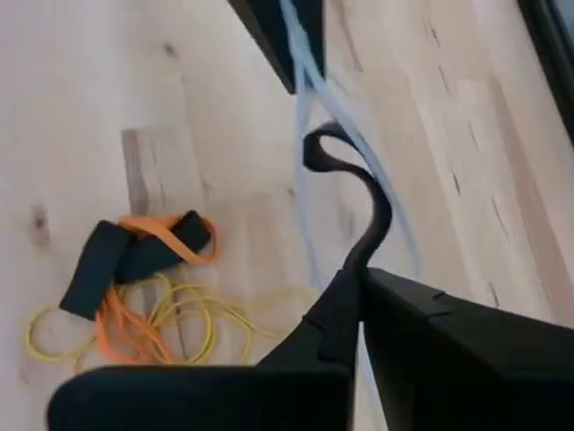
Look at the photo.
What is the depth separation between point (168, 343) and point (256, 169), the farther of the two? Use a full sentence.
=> In this image, point (256, 169) is behind point (168, 343) by roughly 3.6 centimeters.
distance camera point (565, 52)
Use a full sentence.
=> The estimated depth of point (565, 52) from the camera is 32.0 centimeters.
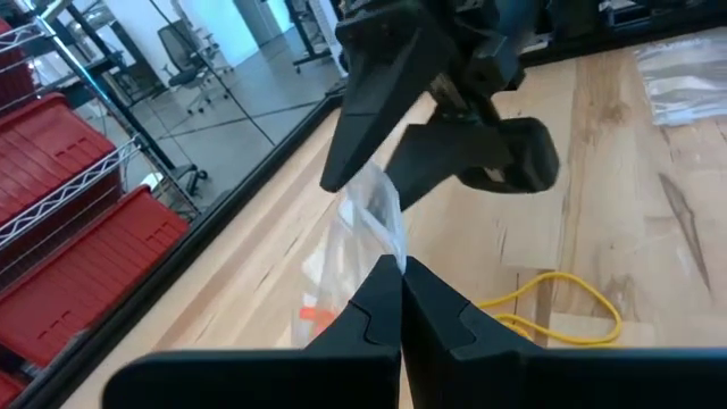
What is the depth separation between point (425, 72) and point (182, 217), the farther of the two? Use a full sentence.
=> In this image, point (182, 217) is behind point (425, 72) by roughly 108.7 centimeters.
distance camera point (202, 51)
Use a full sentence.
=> The estimated depth of point (202, 51) from the camera is 481.0 centimeters.
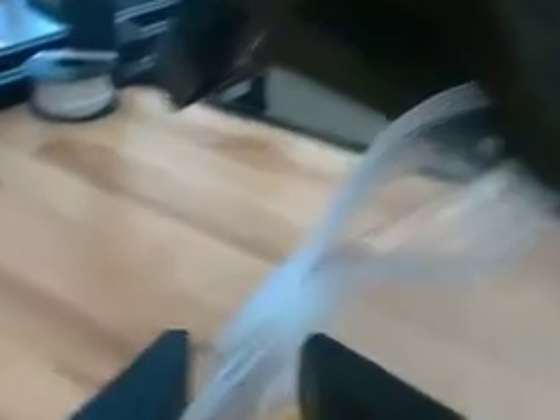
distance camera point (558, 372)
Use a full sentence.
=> The estimated depth of point (558, 372) from the camera is 29.4 centimeters.
